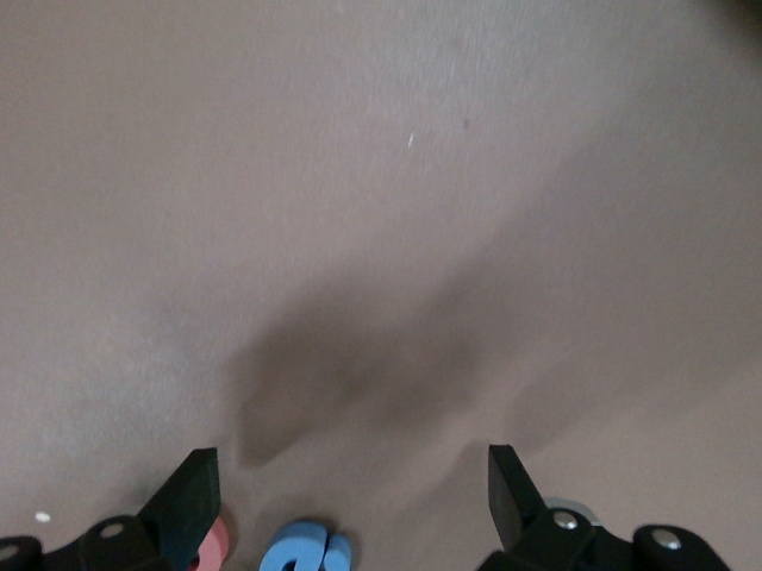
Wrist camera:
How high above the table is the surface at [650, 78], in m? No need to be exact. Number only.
0.00
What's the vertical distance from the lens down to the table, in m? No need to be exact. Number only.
0.15
